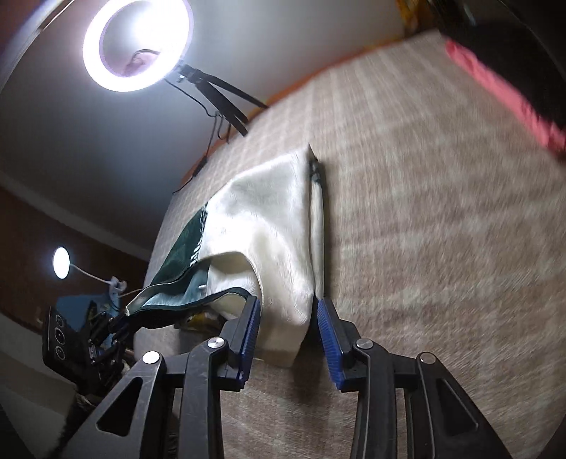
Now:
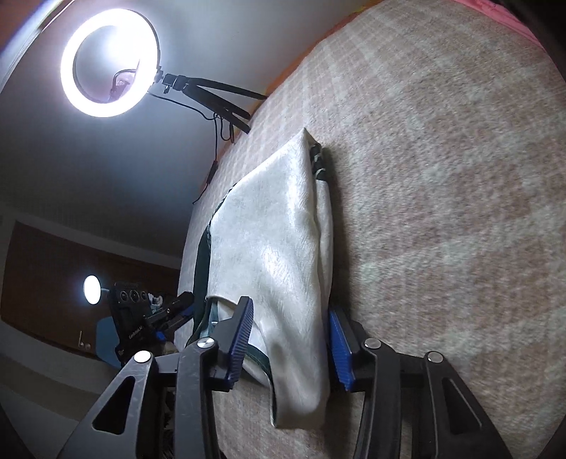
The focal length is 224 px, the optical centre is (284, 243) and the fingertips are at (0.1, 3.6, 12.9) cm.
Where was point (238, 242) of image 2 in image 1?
[237, 220]
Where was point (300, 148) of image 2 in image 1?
[302, 158]
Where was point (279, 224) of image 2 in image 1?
[278, 212]
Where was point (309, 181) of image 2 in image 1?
[306, 185]
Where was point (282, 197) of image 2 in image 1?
[283, 192]
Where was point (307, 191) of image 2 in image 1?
[305, 192]
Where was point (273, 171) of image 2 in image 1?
[277, 171]
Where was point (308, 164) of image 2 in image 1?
[307, 172]
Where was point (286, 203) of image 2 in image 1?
[286, 198]
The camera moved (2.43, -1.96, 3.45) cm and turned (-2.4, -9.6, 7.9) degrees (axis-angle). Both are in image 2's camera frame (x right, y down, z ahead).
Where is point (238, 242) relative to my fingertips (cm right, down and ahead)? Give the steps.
Match in image 1: (237, 220)
Lens distortion: small
Corrected for the turn = (237, 220) rotated by (2.4, 9.6, -7.9) degrees = (272, 215)
Shift in x = 272 - 238 = 34 px
Pixels from centre = 272 - 284 = -12 px
Depth = (focal length * move right - pixels from centre * move ahead) / shift = (224 * 2.43 - (-12) * 3.45) / 34 = (544.32 - (-41.4)) / 34 = 585.72 / 34 = 17.2 cm
Right of the camera = (x - centre x) * depth / focal length = (238 - 284) * 17.2 / 224 = -3.5 cm
Down from the camera = (y - centre y) * depth / focal length = (242 - 243) * 17.2 / 224 = -0.1 cm
Offset = (right, down, depth) - fingertips = (-3.5, -0.1, 17.2) - (0.1, 3.6, 12.9) = (-3.6, -3.7, 4.3) cm
Would closing now pinch that exact spot? no
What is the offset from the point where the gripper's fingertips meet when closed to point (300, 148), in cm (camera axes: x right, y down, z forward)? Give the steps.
Match in image 1: (302, 158)
Lens distortion: small
Corrected for the turn = (302, 158) rotated by (2.4, 9.6, -7.9) degrees = (328, 141)
Shift in x = 328 - 300 = 28 px
Pixels from centre = 328 - 284 = 44 px
Depth = (focal length * move right - pixels from centre * move ahead) / shift = (224 * 2.43 - 44 * 3.45) / 28 = (544.32 - 151.8) / 28 = 392.52 / 28 = 14.0 cm
Right of the camera: about 1.0 cm
Down from the camera: about -6.4 cm
Offset = (right, down, depth) - fingertips = (1.0, -6.4, 14.0) - (0.1, 3.6, 12.9) = (0.9, -10.0, 1.1) cm
Would closing now pinch that exact spot? no
